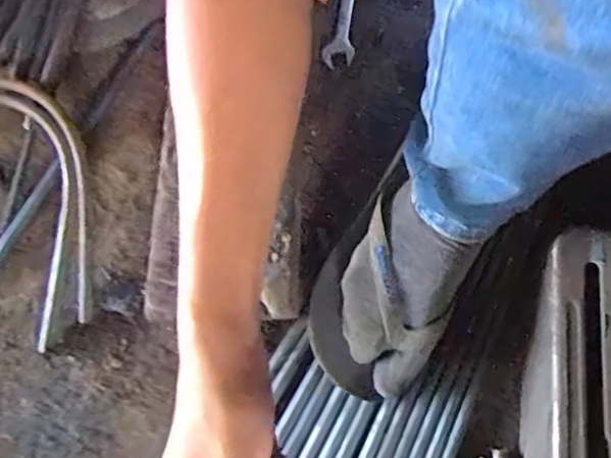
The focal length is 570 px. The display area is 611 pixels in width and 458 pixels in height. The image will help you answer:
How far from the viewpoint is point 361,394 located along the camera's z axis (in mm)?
490

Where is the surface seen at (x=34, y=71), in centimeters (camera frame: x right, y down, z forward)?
(-26.2, -15.8, 59.9)

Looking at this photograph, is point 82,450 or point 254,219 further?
point 82,450

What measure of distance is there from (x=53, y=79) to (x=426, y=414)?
1.566 ft

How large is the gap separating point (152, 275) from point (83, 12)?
300mm

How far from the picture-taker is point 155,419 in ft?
1.730

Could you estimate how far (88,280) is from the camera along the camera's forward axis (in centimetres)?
55.6

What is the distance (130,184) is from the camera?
59.0cm

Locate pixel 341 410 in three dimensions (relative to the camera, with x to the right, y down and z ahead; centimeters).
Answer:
(3.4, 15.2, 49.3)

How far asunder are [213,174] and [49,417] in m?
0.333

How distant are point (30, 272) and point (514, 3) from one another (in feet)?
1.774

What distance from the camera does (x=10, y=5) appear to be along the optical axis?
618 millimetres

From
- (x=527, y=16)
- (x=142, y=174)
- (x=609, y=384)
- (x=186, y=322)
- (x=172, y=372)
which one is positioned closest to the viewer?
(x=527, y=16)

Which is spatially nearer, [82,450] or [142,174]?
[82,450]

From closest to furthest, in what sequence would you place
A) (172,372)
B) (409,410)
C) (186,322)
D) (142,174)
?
(186,322) → (409,410) → (172,372) → (142,174)

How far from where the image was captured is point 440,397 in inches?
19.07

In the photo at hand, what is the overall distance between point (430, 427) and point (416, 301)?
0.112 meters

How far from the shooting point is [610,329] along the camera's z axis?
426mm

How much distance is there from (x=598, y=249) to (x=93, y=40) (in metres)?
0.524

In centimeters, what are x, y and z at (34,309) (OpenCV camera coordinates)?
(-24.1, 7.1, 57.1)

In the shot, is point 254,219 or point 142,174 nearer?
point 254,219

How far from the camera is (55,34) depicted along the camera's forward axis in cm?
60.5

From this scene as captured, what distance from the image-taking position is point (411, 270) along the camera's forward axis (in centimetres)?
45.7
